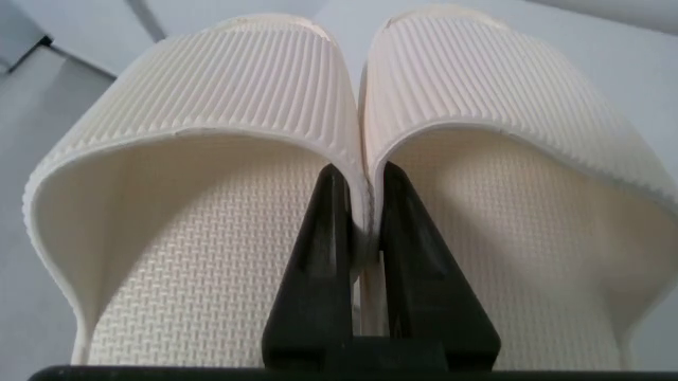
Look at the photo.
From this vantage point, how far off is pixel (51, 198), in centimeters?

15 cm

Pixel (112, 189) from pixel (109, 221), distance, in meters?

0.02 m

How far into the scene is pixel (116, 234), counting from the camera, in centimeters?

19 cm

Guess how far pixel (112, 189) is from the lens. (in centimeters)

17 cm

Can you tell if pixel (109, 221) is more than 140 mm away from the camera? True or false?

true

